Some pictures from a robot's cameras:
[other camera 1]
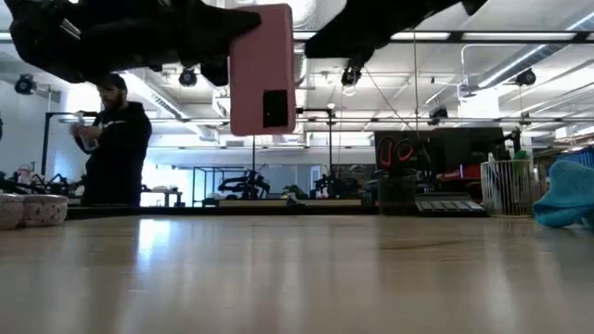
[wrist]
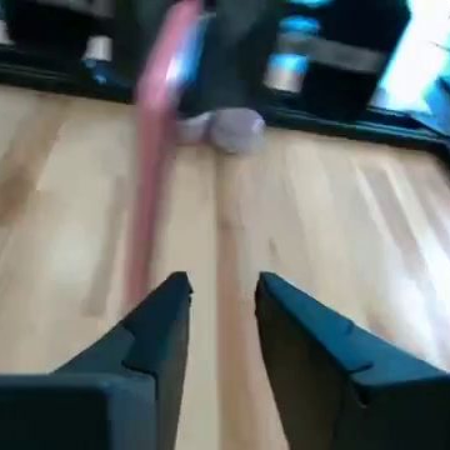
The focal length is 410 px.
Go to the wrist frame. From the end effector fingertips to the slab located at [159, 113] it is 0.06m.
